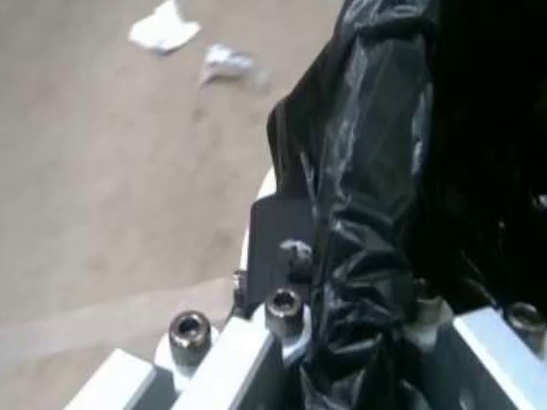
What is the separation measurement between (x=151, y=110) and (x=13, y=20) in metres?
0.531

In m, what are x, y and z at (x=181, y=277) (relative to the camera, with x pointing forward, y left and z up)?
(0.564, 0.111, -0.065)

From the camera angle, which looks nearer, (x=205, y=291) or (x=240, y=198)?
(x=205, y=291)

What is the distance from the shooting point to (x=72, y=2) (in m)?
1.072

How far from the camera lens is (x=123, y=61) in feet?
2.893

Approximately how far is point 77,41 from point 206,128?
0.412 metres

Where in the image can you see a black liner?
[367, 142]

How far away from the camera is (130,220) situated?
0.628 metres

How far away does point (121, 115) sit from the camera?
77.9cm

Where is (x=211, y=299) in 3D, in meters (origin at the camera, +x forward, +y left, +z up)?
(0.541, 0.072, -0.081)

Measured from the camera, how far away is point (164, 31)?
0.918 metres

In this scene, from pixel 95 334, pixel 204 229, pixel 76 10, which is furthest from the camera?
pixel 76 10

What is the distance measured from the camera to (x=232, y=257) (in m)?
0.575

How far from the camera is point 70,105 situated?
812mm

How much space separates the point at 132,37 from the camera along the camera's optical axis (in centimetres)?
92.7

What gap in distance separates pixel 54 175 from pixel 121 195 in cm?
12.8

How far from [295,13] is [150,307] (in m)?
0.559

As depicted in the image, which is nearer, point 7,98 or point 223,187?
point 223,187
